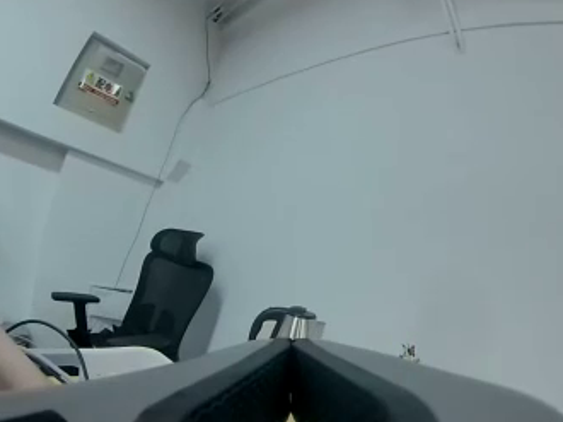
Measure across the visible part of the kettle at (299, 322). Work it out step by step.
True size ≈ 20.0 cm
Opposite edges: (255, 322), (323, 322)
Apparent size = 323 − 255 = 68 px
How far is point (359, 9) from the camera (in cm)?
113.2
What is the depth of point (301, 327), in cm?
69.0
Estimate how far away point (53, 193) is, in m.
1.239
